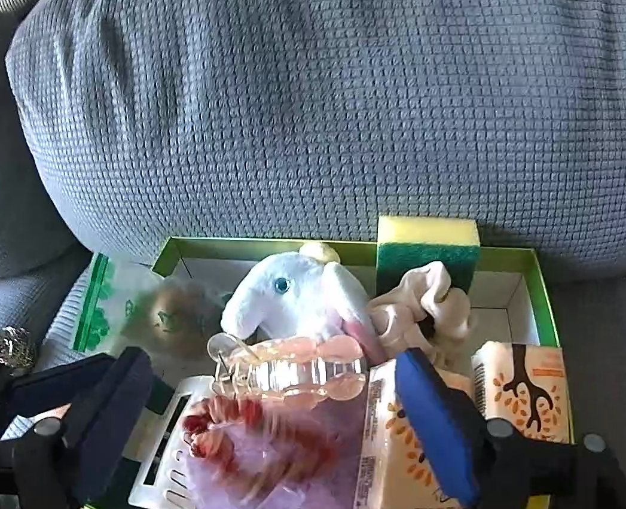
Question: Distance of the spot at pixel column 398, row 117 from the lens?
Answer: 20.0 cm.

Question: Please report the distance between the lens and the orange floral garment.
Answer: I can't answer that: there isn't an orange floral garment in the photo.

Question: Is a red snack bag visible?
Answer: No.

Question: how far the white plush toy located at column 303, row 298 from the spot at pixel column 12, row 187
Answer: 34.7 cm.

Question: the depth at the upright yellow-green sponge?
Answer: 20.5 cm.

